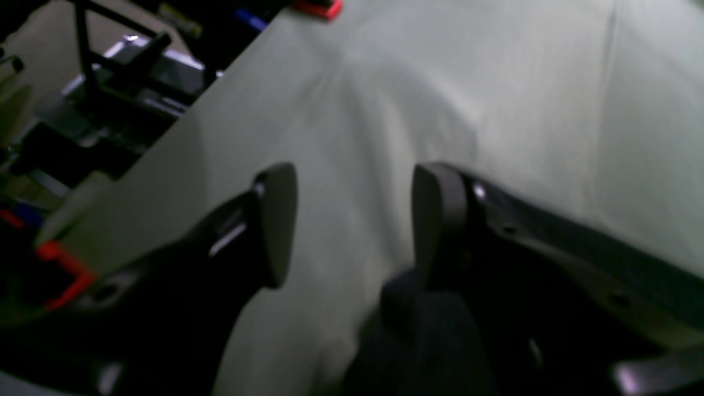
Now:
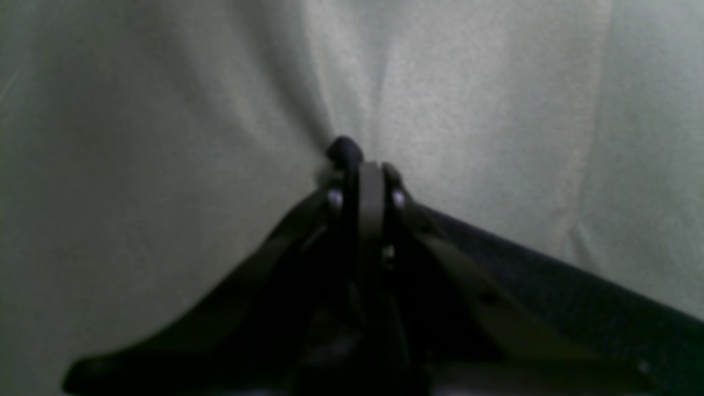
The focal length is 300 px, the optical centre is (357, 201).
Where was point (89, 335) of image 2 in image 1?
[342, 240]
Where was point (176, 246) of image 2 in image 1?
[382, 204]
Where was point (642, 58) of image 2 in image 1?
[623, 126]
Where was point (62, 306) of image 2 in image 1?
[328, 227]
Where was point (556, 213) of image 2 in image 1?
[580, 199]
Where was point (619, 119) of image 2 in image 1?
[612, 156]
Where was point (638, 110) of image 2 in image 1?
[623, 151]
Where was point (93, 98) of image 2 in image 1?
[338, 140]
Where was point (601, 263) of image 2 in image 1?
[610, 224]
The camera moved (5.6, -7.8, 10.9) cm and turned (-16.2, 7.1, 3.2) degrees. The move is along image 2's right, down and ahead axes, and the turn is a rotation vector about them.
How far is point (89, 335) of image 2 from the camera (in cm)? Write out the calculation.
Same point in image 1: (342, 240)
Lens distortion: small
Without the rotation = (342, 240) rotated by (16.2, -7.1, -3.2) degrees = (304, 156)
Disparity in x = 304 - 89 = 215 px
Pixels from centre = 304 - 357 = -53 px
Depth = (focal length * move right - pixels from centre * move ahead) / disparity = (300 * 5.6 - (-53) * 10.9) / 215 = (1680 - (-577.7)) / 215 = 2257.7 / 215 = 10.5 cm
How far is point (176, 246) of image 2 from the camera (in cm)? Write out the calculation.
Same point in image 1: (382, 204)
Lens distortion: small
Without the rotation = (382, 204) rotated by (16.2, -7.1, -3.2) degrees = (342, 117)
Disparity in x = 342 - 176 = 166 px
Pixels from centre = 342 - 357 = -15 px
Depth = (focal length * move right - pixels from centre * move ahead) / disparity = (300 * 5.6 - (-15) * 10.9) / 166 = (1680 - (-163.5)) / 166 = 1843.5 / 166 = 11.1 cm
